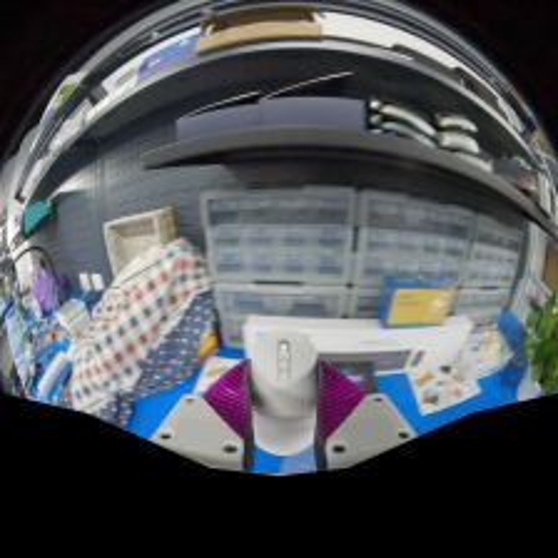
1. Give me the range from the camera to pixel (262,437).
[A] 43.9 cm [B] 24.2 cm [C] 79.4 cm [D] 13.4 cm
D
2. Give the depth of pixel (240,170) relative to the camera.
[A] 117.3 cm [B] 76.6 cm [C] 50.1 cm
C
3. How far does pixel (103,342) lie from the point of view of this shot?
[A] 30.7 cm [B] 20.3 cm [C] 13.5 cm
A
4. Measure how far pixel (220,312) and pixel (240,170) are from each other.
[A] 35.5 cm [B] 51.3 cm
A
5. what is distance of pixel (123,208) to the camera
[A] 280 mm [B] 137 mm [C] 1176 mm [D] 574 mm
D
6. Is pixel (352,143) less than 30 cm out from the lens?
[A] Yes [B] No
A
